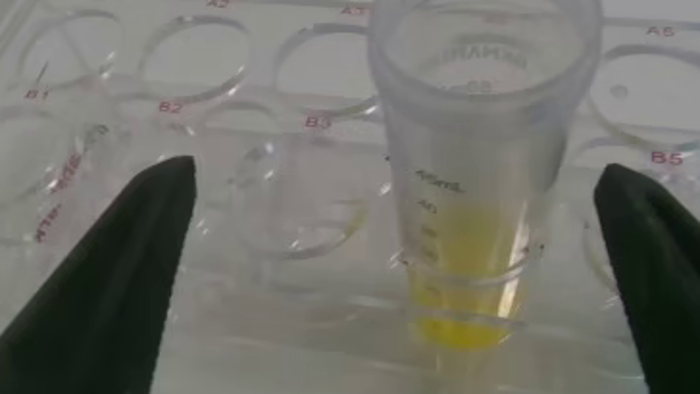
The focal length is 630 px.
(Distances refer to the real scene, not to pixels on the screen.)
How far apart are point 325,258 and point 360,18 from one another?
0.388 ft

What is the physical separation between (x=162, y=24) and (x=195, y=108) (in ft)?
0.179

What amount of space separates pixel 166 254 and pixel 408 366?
9.4 cm

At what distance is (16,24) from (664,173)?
27.6 cm

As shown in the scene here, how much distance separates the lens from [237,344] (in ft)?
0.620

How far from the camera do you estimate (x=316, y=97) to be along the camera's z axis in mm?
240

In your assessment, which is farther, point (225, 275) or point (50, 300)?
point (225, 275)

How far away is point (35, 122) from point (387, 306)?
16.2cm

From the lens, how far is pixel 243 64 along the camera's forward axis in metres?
0.254

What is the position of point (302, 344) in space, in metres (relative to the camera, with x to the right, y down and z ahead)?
(-0.014, 0.045, 0.187)

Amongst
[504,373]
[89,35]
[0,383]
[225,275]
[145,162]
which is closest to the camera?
[0,383]

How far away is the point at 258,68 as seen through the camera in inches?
9.92

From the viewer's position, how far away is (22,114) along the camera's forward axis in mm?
251

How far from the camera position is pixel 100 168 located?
0.231 metres

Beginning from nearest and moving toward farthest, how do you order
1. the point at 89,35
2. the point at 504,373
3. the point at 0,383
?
the point at 0,383
the point at 504,373
the point at 89,35

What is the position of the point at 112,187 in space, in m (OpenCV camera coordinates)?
(-0.086, -0.003, 0.226)

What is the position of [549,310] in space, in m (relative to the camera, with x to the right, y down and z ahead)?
(0.058, 0.033, 0.184)

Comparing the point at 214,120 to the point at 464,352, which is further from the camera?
the point at 214,120

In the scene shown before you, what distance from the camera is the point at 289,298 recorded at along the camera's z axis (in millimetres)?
192

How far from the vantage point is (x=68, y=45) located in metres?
0.270

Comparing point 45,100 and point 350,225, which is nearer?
point 350,225

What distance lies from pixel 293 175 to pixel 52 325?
0.130 m

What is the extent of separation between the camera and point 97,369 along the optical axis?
0.086m
